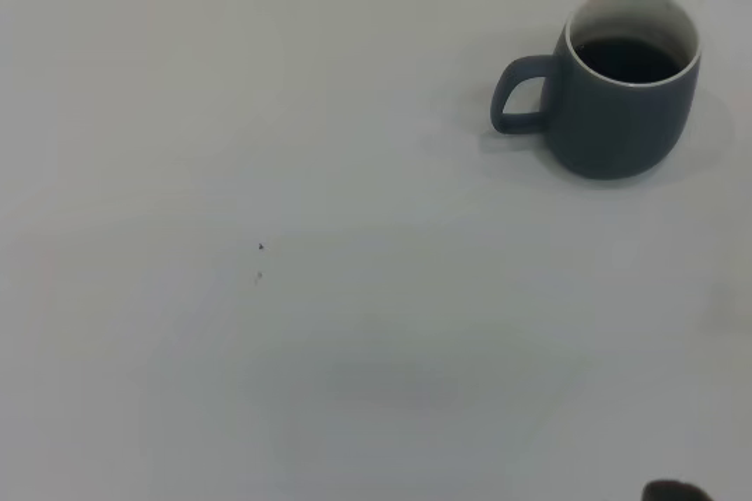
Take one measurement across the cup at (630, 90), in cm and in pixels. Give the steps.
Physical size ≈ 9.5 cm
Edge pixels: (555, 50), (685, 120)
Apparent size = sqrt((685 - 555)^2 + (120 - 50)^2) = 148 px
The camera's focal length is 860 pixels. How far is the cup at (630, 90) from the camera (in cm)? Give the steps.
Depth = focal length * physical size / apparent size = 860 * 9.5 / 148 = 55.2 cm
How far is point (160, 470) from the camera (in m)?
0.49
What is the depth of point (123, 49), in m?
0.62
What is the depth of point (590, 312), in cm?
52.9
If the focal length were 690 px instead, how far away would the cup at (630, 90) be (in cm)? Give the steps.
Depth = focal length * physical size / apparent size = 690 * 9.5 / 148 = 44.3 cm
